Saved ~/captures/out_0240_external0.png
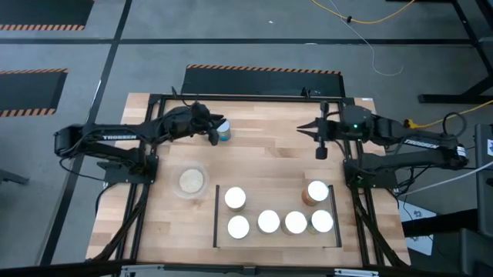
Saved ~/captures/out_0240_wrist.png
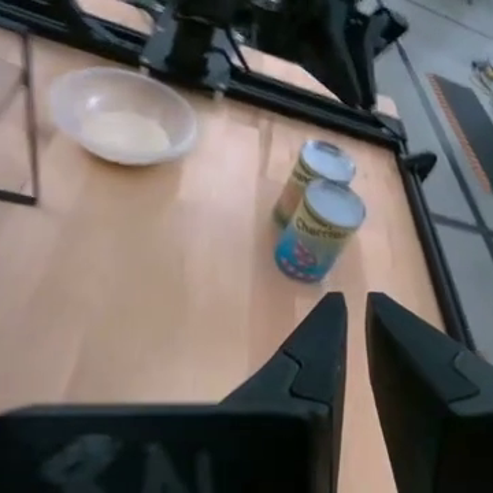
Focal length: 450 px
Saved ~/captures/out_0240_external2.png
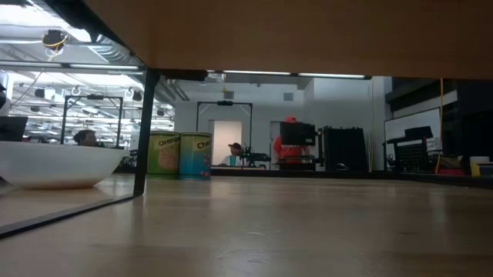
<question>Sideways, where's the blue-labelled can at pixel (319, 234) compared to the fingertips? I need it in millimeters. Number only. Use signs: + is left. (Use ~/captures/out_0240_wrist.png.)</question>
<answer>+7</answer>
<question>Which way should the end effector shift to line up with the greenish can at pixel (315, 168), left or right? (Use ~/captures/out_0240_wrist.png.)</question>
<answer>left</answer>
